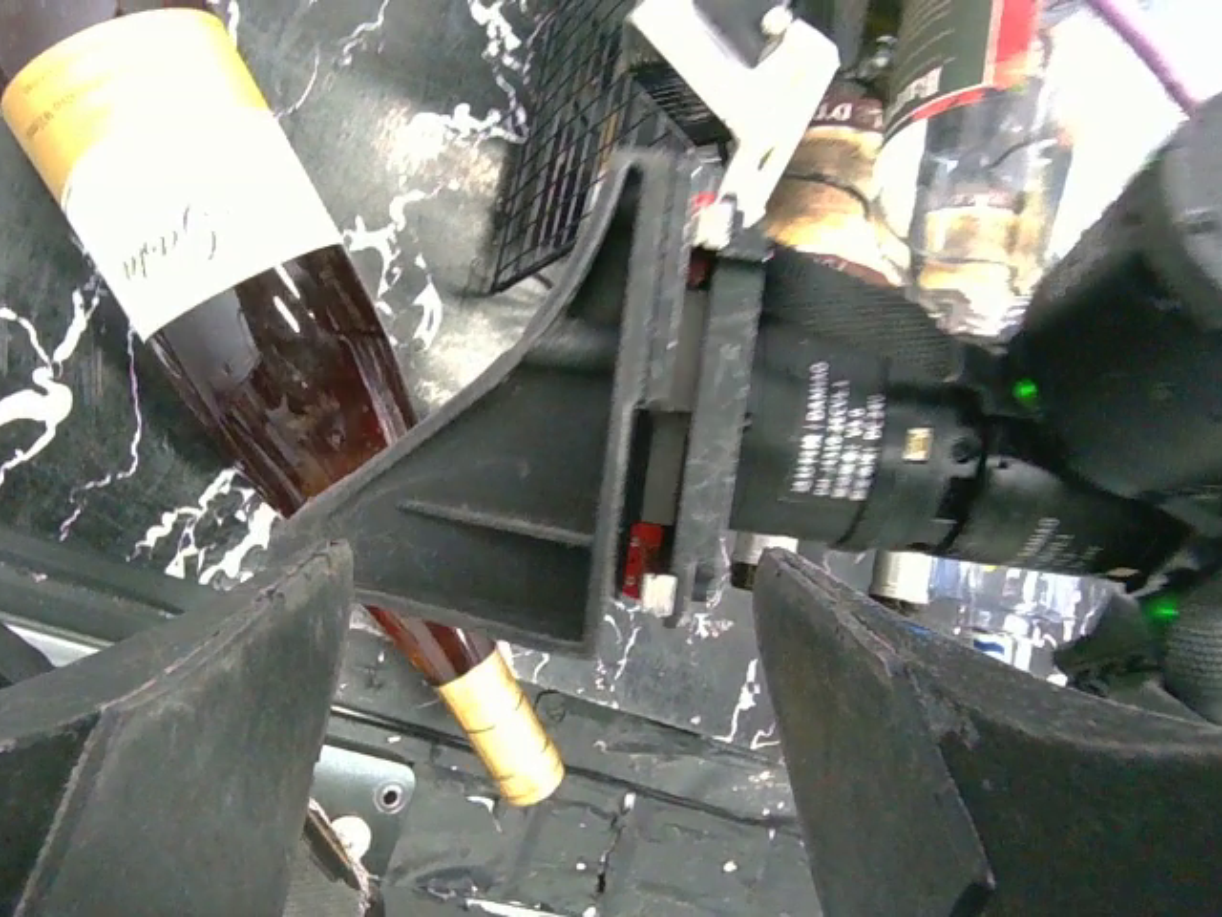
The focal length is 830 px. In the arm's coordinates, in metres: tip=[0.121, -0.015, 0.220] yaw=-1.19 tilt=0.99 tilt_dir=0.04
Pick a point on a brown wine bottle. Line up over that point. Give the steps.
Brown wine bottle: at (151, 138)
Spot straight below the gripper: (482, 551)
Offset right in the image ≈ -0.066 m
Offset up in the image ≈ 0.110 m
Image right, in the arm's axes = (cos(yaw), sin(yaw)) = (cos(-1.19), sin(-1.19)) = (0.372, -0.928)
Image up, in the arm's axes = (-sin(yaw), cos(yaw)) = (0.928, 0.372)
Move = offset right · image right + offset up · image up = -0.066 · (0.372, -0.928) + 0.110 · (0.928, 0.372) = (0.078, 0.102) m
New position = tip + move = (0.121, -0.015) + (0.078, 0.102) = (0.199, 0.087) m
Length of the move = √(0.078² + 0.102²) = 0.128 m
Lined up already (within 0.02 m)? 0.128 ≥ 0.02, so no
